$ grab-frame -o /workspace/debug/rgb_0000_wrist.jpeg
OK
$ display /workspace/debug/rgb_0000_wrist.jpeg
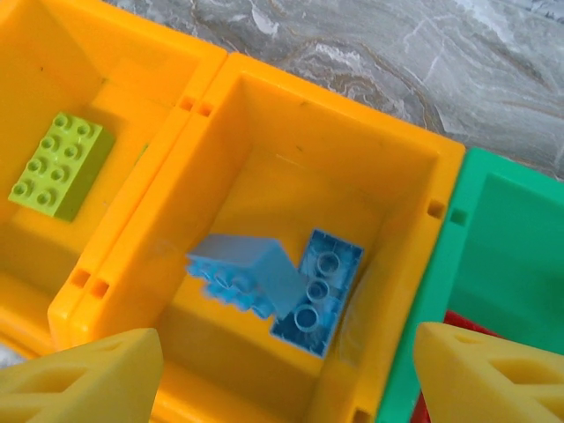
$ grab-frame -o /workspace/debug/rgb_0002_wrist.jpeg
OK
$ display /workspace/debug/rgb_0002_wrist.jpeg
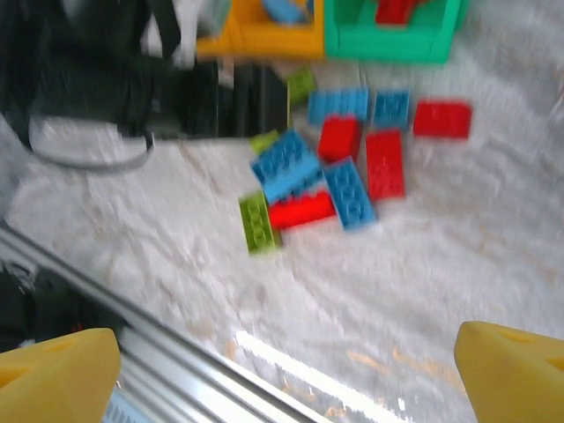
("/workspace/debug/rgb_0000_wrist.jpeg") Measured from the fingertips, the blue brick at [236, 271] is 6 cm away.
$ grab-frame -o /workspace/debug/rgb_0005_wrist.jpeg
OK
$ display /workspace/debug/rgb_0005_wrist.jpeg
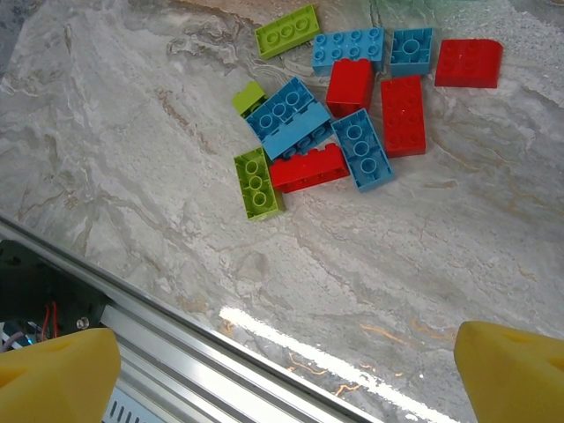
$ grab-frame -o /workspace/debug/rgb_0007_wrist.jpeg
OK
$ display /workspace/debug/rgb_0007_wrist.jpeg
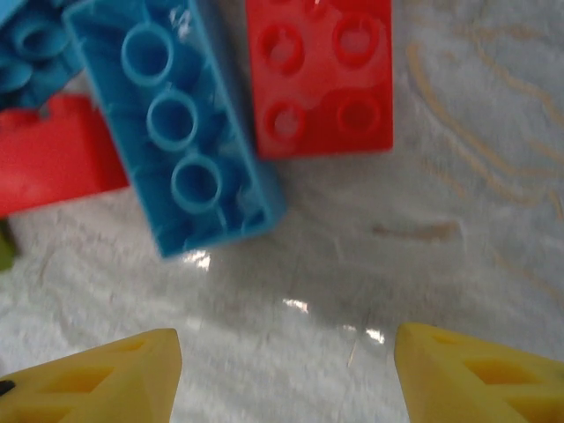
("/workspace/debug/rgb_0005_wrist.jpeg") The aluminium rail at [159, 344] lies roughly 31 cm from the fingertips.
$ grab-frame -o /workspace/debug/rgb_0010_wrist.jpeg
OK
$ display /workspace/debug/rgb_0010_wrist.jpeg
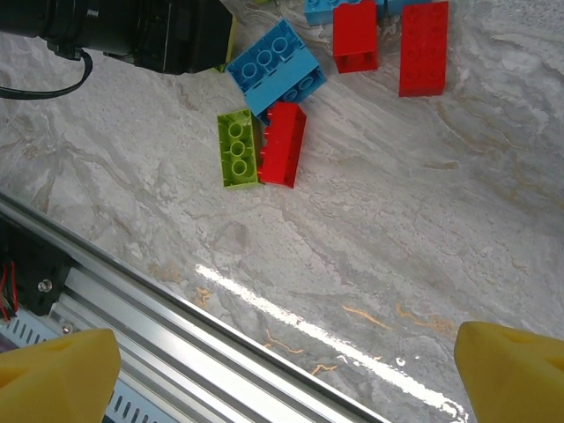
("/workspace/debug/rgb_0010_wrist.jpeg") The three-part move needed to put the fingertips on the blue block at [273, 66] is 1 cm left, 6 cm up and 24 cm forward.
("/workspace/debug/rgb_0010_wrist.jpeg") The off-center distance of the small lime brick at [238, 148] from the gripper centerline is 4 cm left.
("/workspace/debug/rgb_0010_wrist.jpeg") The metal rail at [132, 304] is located 29 cm from the end effector's fingertips.
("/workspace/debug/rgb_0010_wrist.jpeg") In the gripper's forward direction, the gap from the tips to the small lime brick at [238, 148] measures 22 cm.
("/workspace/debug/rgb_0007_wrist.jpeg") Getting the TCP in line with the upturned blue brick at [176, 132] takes 3 cm left and 5 cm up.
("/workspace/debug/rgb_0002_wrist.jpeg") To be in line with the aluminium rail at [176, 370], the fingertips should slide 12 cm left.
